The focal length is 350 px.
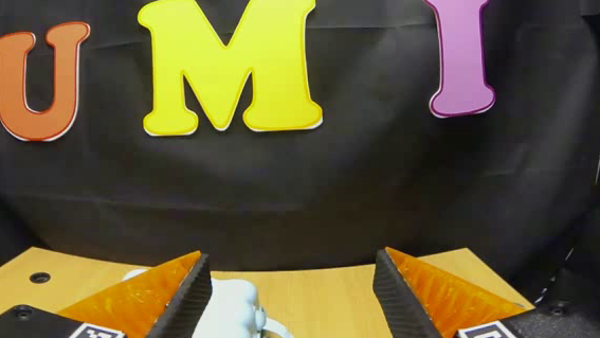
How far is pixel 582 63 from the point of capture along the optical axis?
52.7cm

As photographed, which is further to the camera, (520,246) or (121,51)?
(520,246)

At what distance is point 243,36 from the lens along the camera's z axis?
20.81 inches

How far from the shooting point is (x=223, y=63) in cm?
53.9

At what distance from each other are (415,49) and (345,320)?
0.543 meters

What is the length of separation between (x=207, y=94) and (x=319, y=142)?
0.216 m

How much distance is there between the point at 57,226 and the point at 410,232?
2.541ft

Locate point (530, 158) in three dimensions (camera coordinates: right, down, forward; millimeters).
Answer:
(490, -3, 597)

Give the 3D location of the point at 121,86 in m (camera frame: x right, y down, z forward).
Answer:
(-0.338, -0.163, 0.549)

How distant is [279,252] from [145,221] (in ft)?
0.905

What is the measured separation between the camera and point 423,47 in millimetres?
535

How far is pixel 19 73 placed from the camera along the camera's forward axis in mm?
532

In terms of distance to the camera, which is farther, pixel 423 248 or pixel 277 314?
pixel 423 248

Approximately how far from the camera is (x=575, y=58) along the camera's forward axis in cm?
53.0

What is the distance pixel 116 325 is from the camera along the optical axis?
3.11 inches

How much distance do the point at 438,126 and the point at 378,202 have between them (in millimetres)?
197

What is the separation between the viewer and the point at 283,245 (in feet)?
2.124

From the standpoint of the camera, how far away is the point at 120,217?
2.022 ft

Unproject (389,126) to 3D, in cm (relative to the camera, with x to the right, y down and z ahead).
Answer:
(16.0, -8.2, 57.6)

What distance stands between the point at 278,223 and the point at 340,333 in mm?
259
